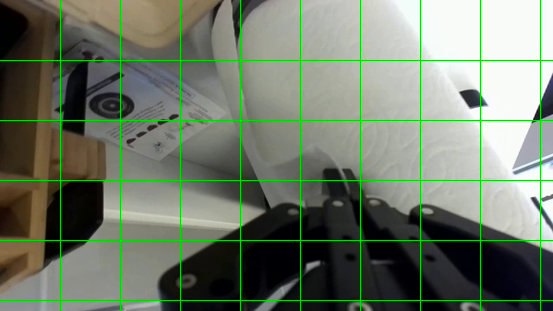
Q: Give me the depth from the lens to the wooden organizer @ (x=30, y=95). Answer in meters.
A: 0.220
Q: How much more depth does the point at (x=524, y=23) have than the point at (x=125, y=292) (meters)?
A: 0.092
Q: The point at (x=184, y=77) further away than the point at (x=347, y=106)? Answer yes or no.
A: Yes.
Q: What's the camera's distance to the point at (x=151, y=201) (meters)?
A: 0.417
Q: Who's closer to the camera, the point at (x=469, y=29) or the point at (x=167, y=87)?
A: point at (x=167, y=87)
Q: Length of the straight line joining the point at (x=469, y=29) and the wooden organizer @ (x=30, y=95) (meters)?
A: 0.484
